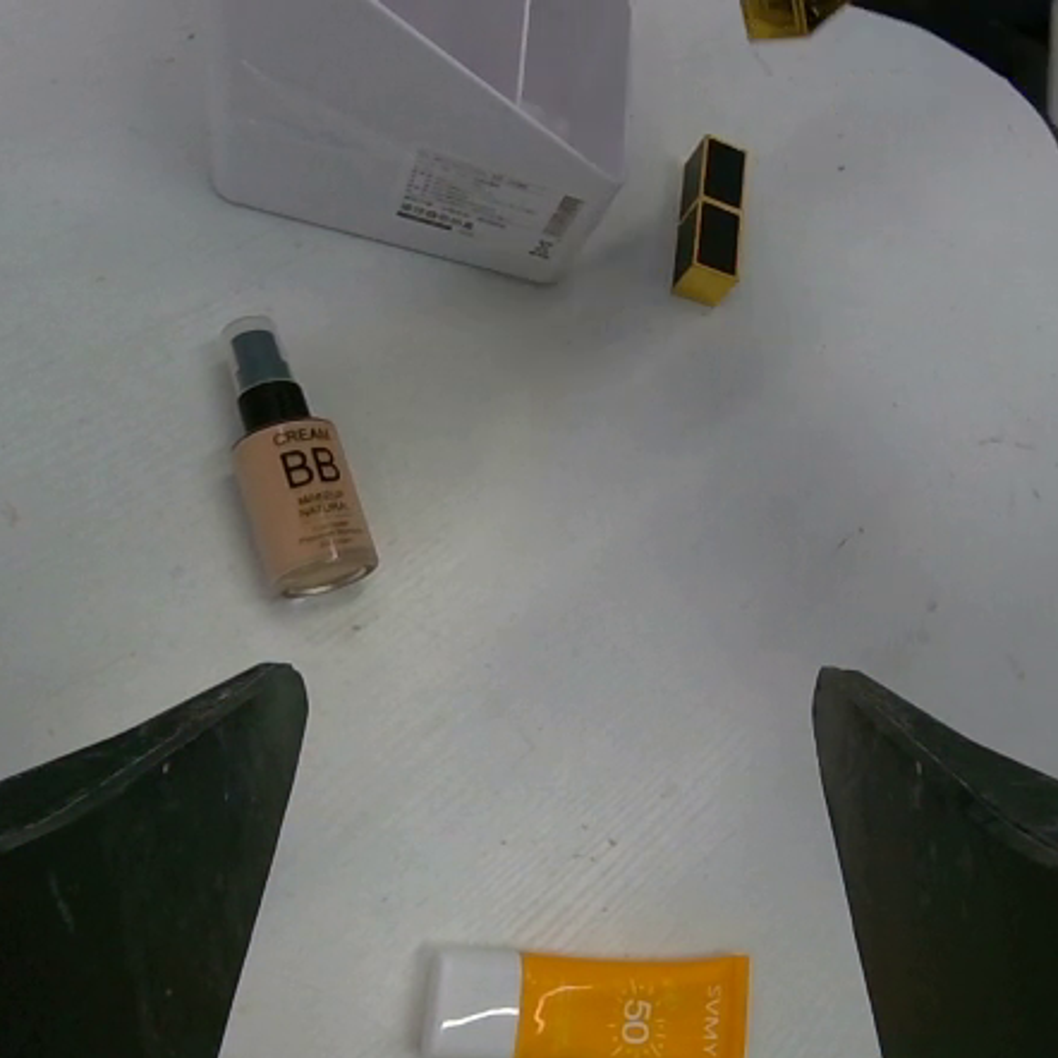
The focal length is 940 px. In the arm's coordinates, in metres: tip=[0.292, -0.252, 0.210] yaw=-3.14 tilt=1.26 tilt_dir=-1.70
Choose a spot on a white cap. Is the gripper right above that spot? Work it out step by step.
White cap: at (475, 1006)
Going straight down, the gripper lands at: (364, 813)
Offset right in the image ≈ 0.037 m
Offset up in the image ≈ -0.060 m
Image right, in the arm's axes = (cos(yaw), sin(yaw)) = (cos(-3.14), sin(-3.14)) = (-1.000, -0.002)
Image up, in the arm's axes = (-sin(yaw), cos(yaw)) = (0.002, -1.000)
Move = offset right * image right + offset up * image up = 0.037 * (-1.000, -0.002) + (-0.060) * (0.002, -1.000) = (-0.037, 0.060) m
New position = tip + move = (0.292, -0.252) + (-0.037, 0.060) = (0.255, -0.192) m
Distance to move = sqrt((-0.037)^2 + 0.060^2) = 0.070 m
Lined up (within 0.02 m)? 0.070 >= 0.02, so no
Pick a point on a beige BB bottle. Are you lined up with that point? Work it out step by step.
Beige BB bottle: at (300, 491)
Going straight down, the gripper lands at: (364, 813)
Offset right in the image ≈ -0.035 m
Offset up in the image ≈ 0.096 m
Image right, in the arm's axes = (cos(yaw), sin(yaw)) = (cos(-3.14), sin(-3.14)) = (-1.000, -0.002)
Image up, in the arm's axes = (-sin(yaw), cos(yaw)) = (0.002, -1.000)
Move = offset right * image right + offset up * image up = -0.035 * (-1.000, -0.002) + 0.096 * (0.002, -1.000) = (0.035, -0.096) m
New position = tip + move = (0.292, -0.252) + (0.035, -0.096) = (0.327, -0.348) m
Distance to move = sqrt(0.035^2 + (-0.096)^2) = 0.102 m
Lined up (within 0.02 m)? 0.102 >= 0.02, so no
